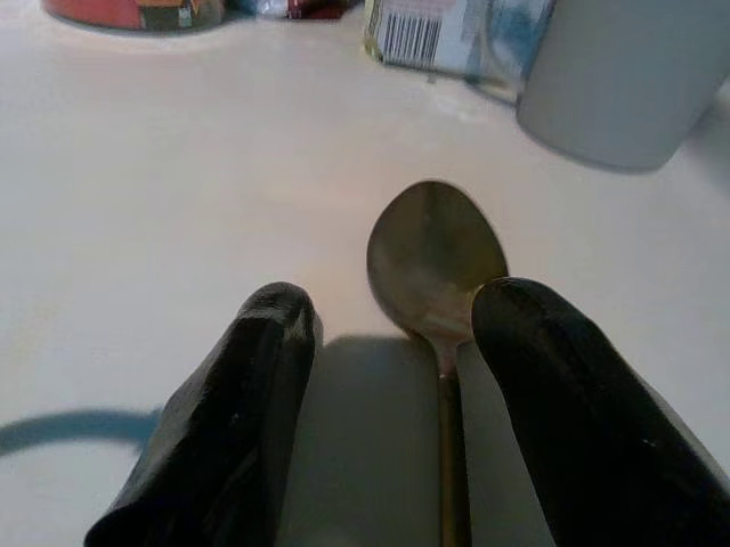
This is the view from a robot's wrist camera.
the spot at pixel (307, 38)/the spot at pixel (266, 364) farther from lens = the spot at pixel (307, 38)
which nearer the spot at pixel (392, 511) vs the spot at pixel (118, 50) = the spot at pixel (392, 511)
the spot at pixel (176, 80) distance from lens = 22.5 centimetres
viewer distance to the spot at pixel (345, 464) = 9.4 centimetres
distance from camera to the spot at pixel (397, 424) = 10.2 centimetres
